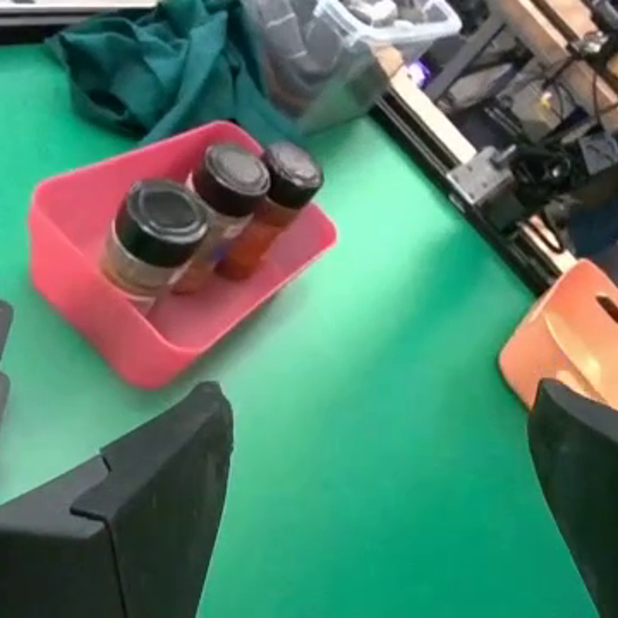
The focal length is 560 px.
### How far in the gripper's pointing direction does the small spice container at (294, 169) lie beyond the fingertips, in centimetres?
Around 27.8 cm to go.

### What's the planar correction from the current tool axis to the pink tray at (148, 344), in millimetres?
Move the gripper 107 mm left and 61 mm down.

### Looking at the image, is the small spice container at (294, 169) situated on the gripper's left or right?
Left!

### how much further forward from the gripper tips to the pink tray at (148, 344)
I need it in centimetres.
17.8 cm forward.

